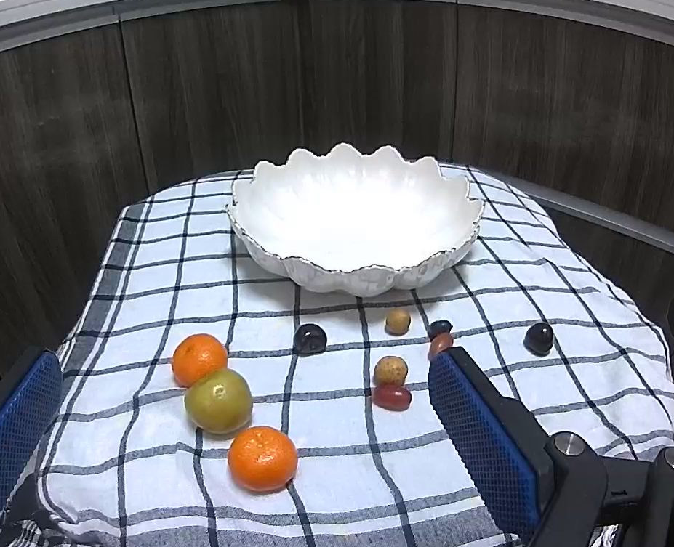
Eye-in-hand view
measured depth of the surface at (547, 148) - 72.7 centimetres.
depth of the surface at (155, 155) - 73.3 centimetres.
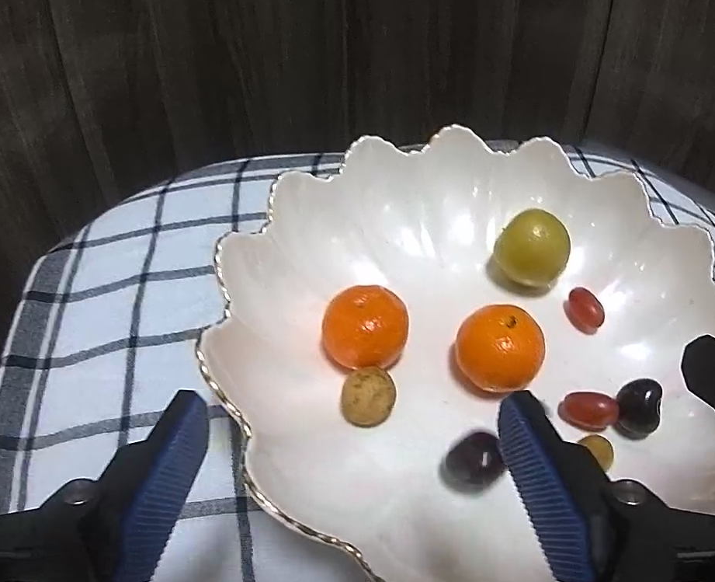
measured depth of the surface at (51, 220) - 42.4 centimetres.
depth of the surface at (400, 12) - 59.3 centimetres.
